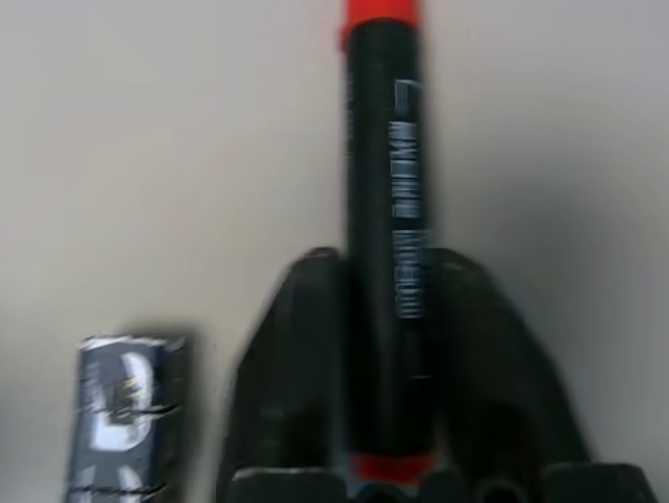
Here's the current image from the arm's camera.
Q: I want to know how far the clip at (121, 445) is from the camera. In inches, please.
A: about 4.0 inches
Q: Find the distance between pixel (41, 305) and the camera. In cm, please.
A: about 11.7 centimetres
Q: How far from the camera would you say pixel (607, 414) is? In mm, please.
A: about 119 millimetres
